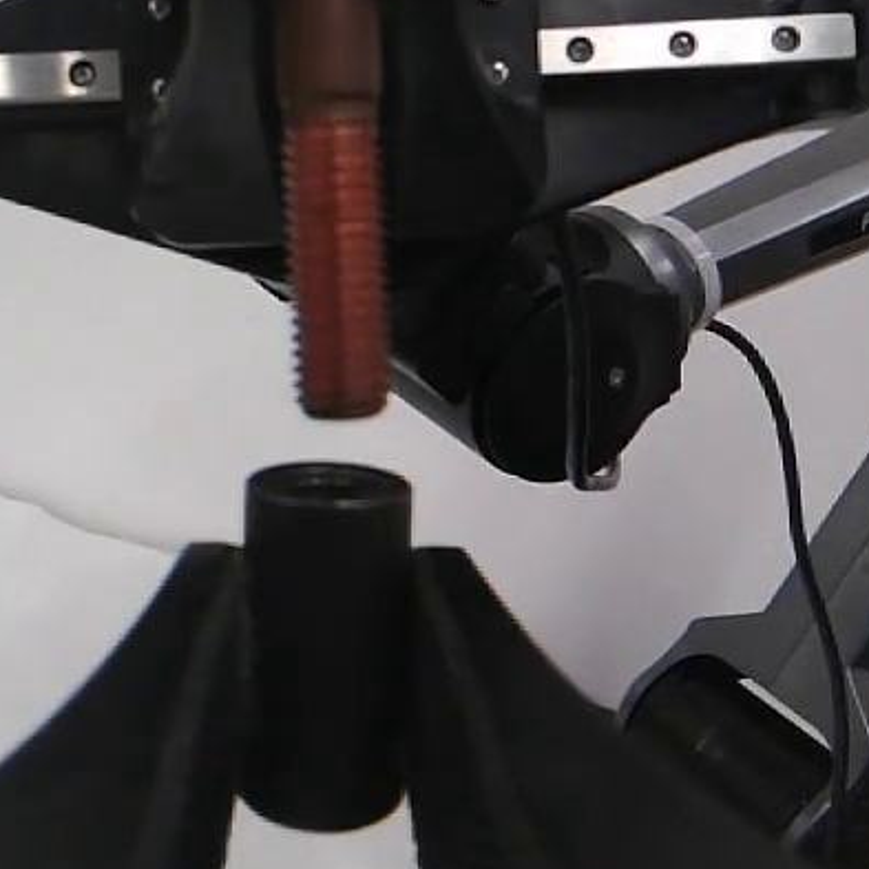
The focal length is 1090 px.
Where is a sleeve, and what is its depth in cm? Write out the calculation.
Pixel: (328, 640)
Edges: (328, 465), (328, 832)
Apparent span = 832 - 465 = 367 px
Physical span ≈ 3.5 cm
Distance = focal length × physical span / apparent span = 1090 × 3.5 / 367 = 10.4 cm
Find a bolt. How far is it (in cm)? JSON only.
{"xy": [328, 166], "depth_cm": 9.8}
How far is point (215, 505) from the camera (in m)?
0.757
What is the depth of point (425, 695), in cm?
9.9
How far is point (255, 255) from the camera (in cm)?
16.7
